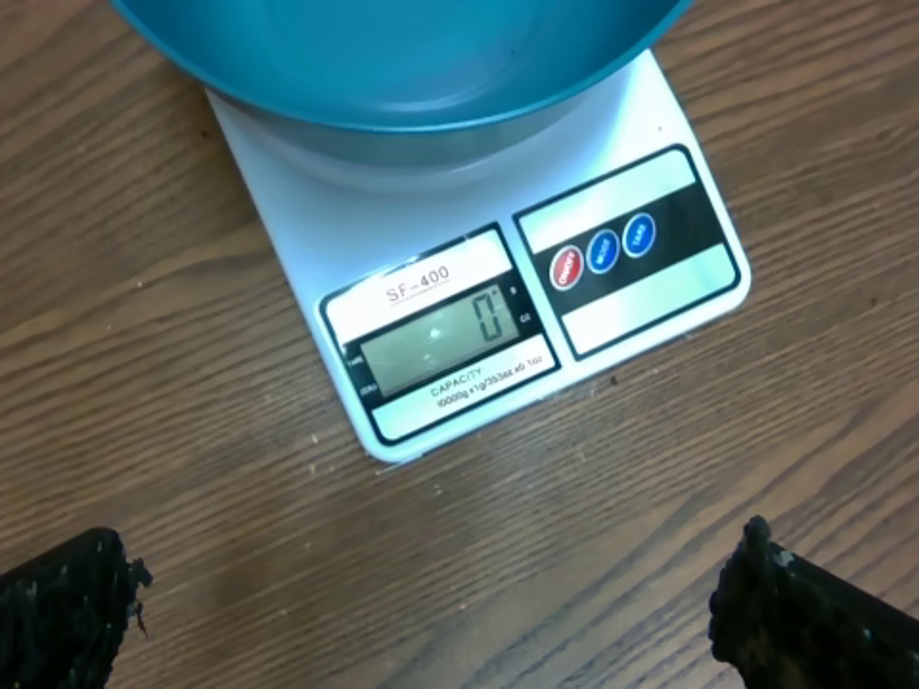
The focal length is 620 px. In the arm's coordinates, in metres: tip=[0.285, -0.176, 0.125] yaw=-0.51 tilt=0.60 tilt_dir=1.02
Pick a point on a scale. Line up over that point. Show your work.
Scale: pixel (493, 274)
Going straight down, the gripper lands at: (425, 490)
Gap right in the image ≈ 0.023 m
Gap up in the image ≈ 0.074 m
Image right, in the arm's axes = (cos(yaw), sin(yaw)) = (cos(-0.51), sin(-0.51)) = (0.873, -0.488)
Image up, in the arm's axes = (-sin(yaw), cos(yaw)) = (0.488, 0.873)
Move = gap right × image right + gap up × image up = 0.023 × (0.873, -0.488) + 0.074 × (0.488, 0.873) = (0.056, 0.053) m
New position = tip + move = (0.285, -0.176) + (0.056, 0.053) = (0.341, -0.123) m
Length of the move = √(0.056² + 0.053²) = 0.077 m
Lined up before moving (within 0.02 m)? 0.077 ≥ 0.02, so no
